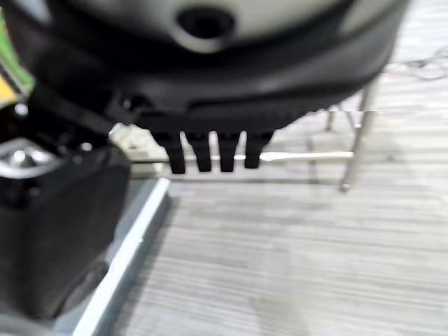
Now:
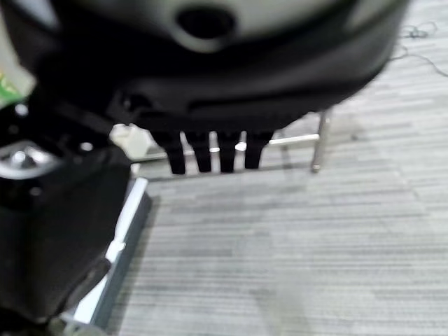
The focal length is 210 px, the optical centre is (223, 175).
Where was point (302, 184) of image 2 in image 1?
[329, 202]
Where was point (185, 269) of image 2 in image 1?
[197, 275]
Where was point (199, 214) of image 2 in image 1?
[217, 220]
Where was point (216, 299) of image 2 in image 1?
[226, 311]
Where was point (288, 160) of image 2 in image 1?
[316, 175]
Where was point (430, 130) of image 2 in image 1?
out of view
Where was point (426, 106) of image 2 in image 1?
out of view
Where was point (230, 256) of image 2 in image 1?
[245, 268]
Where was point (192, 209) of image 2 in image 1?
[210, 214]
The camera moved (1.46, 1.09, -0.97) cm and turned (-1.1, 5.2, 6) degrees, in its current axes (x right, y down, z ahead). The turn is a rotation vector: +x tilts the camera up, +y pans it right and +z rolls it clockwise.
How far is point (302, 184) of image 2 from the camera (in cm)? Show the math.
Same point in image 1: (329, 202)
Lens distortion: small
Without the rotation = (329, 202) rotated by (1.1, -5.2, -6) degrees = (308, 187)
Parallax in x = 308 − 302 = 6 px, too small to triangulate
Estimated depth ≈ 74.9 cm
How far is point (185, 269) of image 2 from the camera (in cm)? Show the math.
Same point in image 1: (197, 275)
Lens distortion: small
Without the rotation = (197, 275) rotated by (1.1, -5.2, -6) degrees = (188, 275)
Parallax in y = 275 − 269 = 6 px, too small to triangulate
Estimated depth ≈ 67.1 cm
